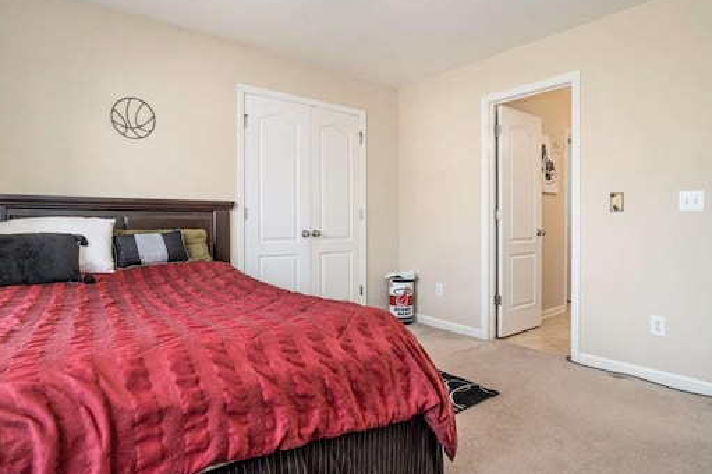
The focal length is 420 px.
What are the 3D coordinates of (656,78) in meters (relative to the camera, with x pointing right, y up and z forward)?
(1.91, 1.01, 2.56)

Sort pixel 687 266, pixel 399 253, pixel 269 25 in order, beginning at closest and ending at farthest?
1. pixel 687 266
2. pixel 269 25
3. pixel 399 253

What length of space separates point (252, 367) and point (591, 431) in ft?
5.88

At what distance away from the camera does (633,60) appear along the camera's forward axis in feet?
8.72

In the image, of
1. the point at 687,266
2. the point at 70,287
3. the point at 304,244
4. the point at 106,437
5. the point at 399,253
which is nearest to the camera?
the point at 106,437

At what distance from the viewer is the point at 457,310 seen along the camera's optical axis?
3.92m

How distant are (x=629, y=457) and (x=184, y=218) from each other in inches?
116

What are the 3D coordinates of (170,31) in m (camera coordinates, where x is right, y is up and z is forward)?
(-1.34, 1.50, 3.01)

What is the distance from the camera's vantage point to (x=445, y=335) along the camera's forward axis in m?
3.85

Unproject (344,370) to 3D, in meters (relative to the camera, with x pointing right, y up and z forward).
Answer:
(-0.03, -0.40, 1.28)

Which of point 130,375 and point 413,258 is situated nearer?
point 130,375

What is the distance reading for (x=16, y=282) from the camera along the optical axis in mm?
2069

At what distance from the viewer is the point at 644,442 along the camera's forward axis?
75.9 inches

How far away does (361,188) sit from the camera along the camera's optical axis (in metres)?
4.13

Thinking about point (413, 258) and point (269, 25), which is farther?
point (413, 258)

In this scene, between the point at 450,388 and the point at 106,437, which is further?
the point at 450,388

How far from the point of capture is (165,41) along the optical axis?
9.83 feet

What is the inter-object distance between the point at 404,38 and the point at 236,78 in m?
1.37

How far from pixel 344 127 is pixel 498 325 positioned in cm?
231

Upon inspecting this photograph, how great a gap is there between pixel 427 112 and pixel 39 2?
122 inches

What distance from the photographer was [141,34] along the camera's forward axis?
2.90 meters

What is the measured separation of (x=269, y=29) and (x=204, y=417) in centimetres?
282

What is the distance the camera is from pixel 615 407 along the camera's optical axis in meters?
2.29
